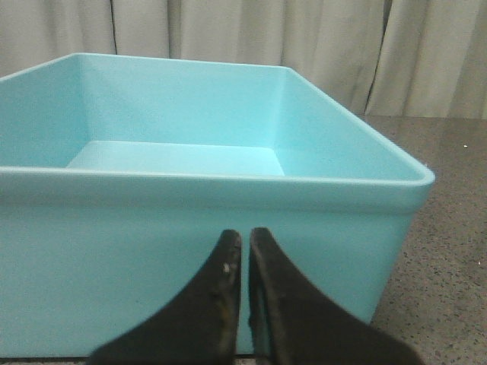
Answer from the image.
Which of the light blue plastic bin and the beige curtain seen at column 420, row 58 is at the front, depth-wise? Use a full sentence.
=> Out of the light blue plastic bin and the beige curtain seen at column 420, row 58, closest to the camera is the light blue plastic bin.
